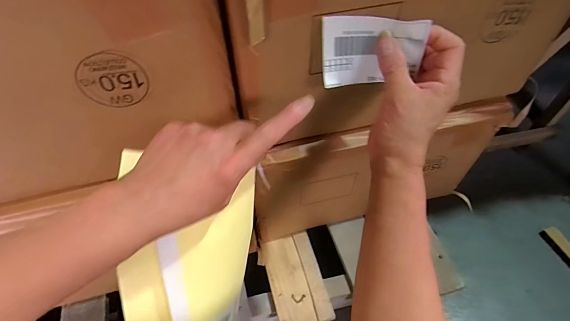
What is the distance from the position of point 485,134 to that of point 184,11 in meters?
0.48

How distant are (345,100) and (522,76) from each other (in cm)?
27.4

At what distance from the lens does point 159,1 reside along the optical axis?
269mm

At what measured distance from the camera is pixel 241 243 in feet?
1.25

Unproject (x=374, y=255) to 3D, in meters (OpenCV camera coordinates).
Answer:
(0.080, 0.085, 0.292)

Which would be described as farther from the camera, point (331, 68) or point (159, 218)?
point (331, 68)

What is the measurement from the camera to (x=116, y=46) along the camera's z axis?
292mm

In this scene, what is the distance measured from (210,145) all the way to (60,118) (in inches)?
8.60

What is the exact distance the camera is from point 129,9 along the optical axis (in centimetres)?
27.0

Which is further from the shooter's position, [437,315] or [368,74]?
[368,74]

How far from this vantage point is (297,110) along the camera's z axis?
277 mm

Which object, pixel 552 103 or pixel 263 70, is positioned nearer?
pixel 263 70

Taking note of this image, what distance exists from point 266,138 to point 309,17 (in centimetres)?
12.9

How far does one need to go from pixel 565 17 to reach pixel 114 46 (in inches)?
19.79

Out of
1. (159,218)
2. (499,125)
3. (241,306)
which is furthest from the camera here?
(241,306)

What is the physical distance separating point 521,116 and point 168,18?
1.728 ft

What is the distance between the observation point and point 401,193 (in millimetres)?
295

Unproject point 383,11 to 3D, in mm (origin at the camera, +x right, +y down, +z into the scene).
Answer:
(97, -146, 324)

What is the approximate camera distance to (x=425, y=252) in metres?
0.29

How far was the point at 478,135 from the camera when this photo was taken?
0.53 meters

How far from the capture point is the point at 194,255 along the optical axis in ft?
1.10

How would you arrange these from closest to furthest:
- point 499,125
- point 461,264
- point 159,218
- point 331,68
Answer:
1. point 159,218
2. point 331,68
3. point 499,125
4. point 461,264

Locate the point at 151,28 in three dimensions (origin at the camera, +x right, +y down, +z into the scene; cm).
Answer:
(-11.7, -11.5, 28.9)
